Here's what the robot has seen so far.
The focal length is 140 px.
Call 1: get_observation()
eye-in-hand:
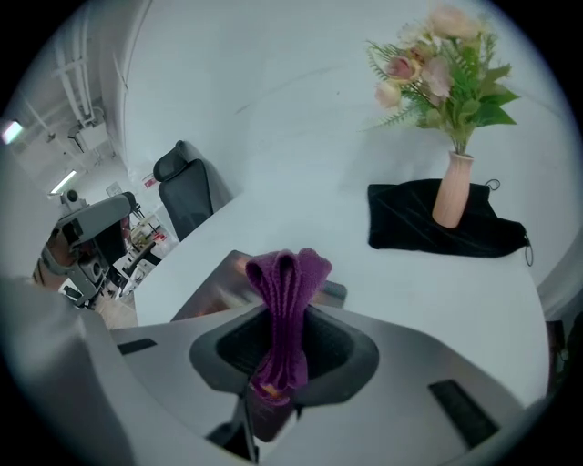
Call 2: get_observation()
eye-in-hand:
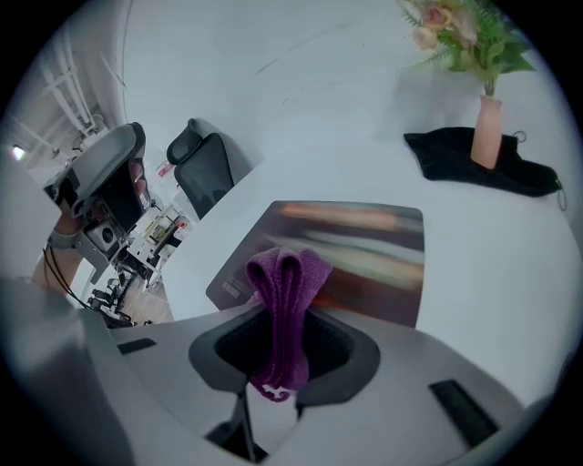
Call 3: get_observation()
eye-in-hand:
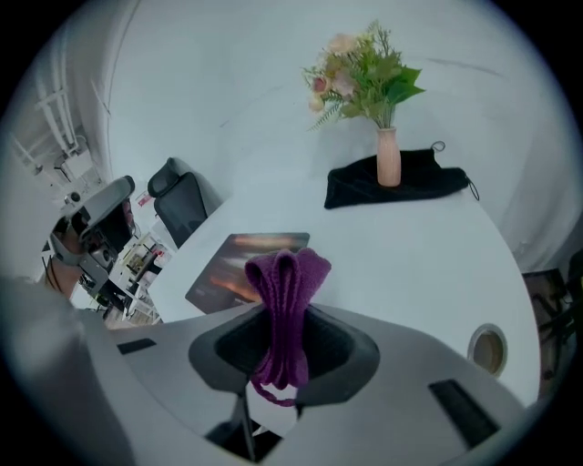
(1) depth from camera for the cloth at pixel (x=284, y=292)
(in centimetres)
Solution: Looks like 9.5 centimeters.
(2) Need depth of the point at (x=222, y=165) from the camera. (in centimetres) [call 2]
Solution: It's roughly 63.2 centimeters from the lens.
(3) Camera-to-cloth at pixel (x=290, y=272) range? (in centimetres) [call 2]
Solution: About 9.9 centimeters from the camera.
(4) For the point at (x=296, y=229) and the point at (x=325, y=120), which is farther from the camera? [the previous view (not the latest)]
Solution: The point at (x=325, y=120) is more distant.
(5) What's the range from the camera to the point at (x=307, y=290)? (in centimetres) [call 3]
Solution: Somewhere near 9.8 centimeters.
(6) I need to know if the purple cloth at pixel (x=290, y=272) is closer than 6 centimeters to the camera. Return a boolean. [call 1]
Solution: False
